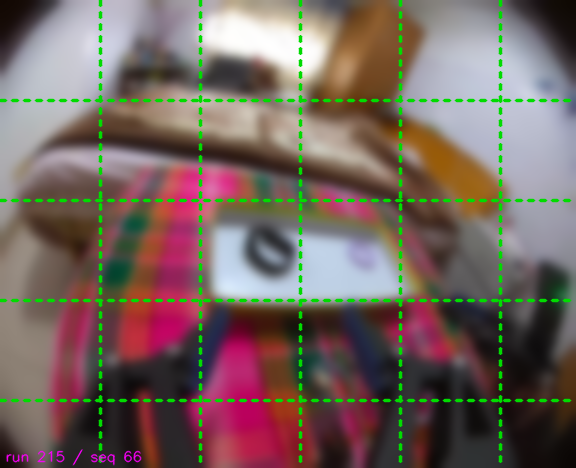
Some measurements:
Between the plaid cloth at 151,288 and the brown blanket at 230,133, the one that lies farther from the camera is the brown blanket.
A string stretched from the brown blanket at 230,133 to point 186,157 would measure 29.9 centimetres.
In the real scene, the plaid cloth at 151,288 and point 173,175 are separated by 22.3 centimetres, point to point.
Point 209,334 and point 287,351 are 12.8 centimetres apart.
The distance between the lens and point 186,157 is 46.3 centimetres.
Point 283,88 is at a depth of 204.6 centimetres.
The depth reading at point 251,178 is 39.4 centimetres.
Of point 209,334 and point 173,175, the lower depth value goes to point 209,334.
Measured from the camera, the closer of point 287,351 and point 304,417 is point 304,417.
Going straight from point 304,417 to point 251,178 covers 37.7 centimetres.
